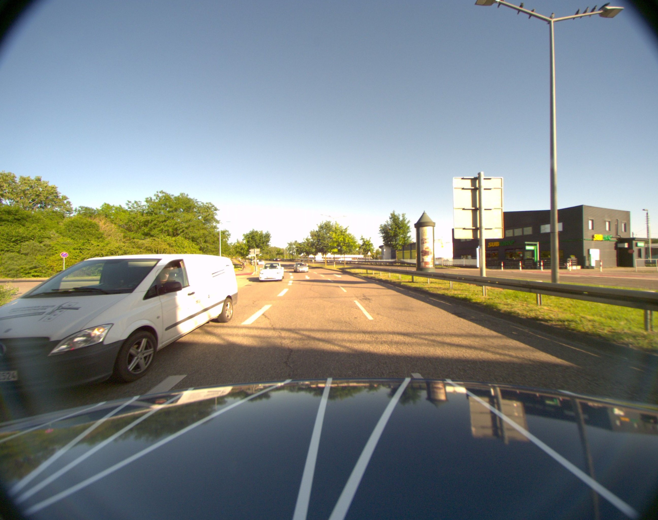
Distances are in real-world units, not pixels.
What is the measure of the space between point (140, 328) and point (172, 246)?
3720 cm

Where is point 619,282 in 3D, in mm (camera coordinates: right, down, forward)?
(15882, 1113, 12712)

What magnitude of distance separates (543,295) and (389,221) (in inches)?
1583

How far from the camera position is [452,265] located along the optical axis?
32.9m

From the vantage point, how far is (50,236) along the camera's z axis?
3155 cm

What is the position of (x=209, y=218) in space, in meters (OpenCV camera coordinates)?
(-23.95, -8.68, 45.79)

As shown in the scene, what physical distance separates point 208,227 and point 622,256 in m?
66.3

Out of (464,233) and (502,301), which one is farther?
(464,233)

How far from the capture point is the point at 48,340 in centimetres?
265

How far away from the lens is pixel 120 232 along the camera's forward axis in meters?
44.9

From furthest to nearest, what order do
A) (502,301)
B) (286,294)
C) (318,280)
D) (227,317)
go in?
(318,280) > (286,294) > (502,301) > (227,317)

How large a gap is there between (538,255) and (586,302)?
30.9 metres

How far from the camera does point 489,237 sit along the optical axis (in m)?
11.3

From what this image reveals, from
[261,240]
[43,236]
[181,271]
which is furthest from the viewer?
[261,240]

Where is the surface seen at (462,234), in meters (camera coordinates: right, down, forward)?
(6.42, -1.33, 11.22)

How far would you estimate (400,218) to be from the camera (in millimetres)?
42170

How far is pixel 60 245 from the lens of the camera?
99.5 ft

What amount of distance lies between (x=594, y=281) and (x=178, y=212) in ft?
177

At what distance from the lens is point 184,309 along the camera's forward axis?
4488mm

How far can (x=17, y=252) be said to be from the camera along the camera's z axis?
95.8 ft

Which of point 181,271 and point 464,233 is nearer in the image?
point 181,271

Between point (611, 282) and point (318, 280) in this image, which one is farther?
point (318, 280)

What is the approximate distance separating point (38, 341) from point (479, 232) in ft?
45.4
